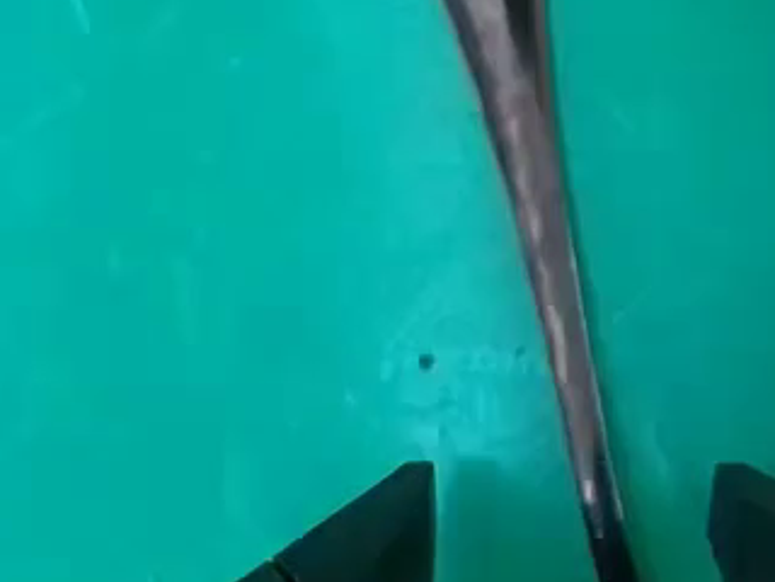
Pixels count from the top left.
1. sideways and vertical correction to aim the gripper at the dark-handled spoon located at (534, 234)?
0.6 centimetres to the left and 3.5 centimetres up
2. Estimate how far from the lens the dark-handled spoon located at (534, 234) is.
11.0 centimetres
